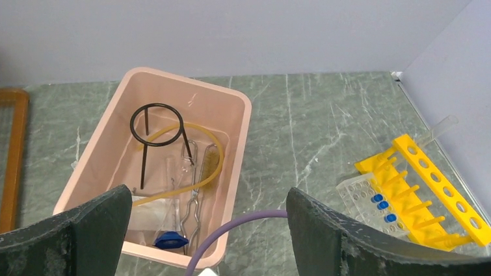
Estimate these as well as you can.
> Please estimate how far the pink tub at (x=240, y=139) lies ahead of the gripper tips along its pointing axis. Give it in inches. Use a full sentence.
For the fingertips to be even with the pink tub at (x=240, y=139), the arm must advance 8.2 inches.
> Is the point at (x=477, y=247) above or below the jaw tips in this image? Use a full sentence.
In the image, the point at (x=477, y=247) is below the jaw tips.
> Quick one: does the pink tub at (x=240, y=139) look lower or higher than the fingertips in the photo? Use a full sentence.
The pink tub at (x=240, y=139) is higher in the photo.
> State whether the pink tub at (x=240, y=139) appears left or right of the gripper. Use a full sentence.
Aligning the TCP with the pink tub at (x=240, y=139) requires a shift to the right.
